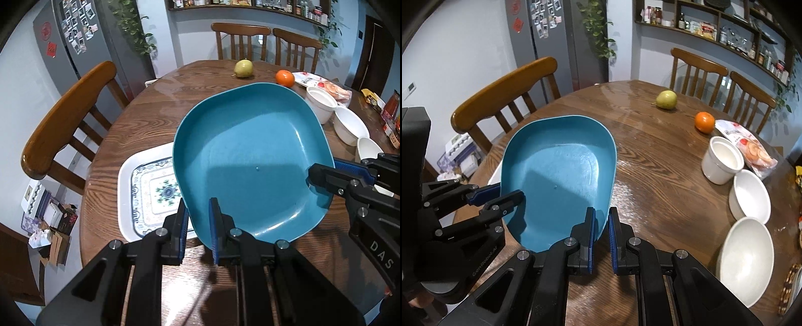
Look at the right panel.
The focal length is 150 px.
How far away from the viewer does the wooden table seen at (652,155) sit in centimetres? Just the number.

29.5

Give me the range from the camera to the spot at pixel (611,163). Report lengths in centimetres. Just the number.

13.9

please estimate depth for the spot at pixel (484,169)
Report lengths in centimetres. Just the number.

29.3

Determine whether the spot at pixel (619,118) or the spot at pixel (510,54) is closer to the camera.

spot at pixel (619,118)

Which one is closer up, the spot at pixel (562,101) or the spot at pixel (515,172)?

spot at pixel (515,172)

How far does the spot at pixel (539,149) lie from the point of view of this shot in centimetres? Just the number.

16.7

I want to know how far the wooden table seen at (652,155) is from the spot at pixel (611,163). Report lengths in centimetres. Just the number.

18.3

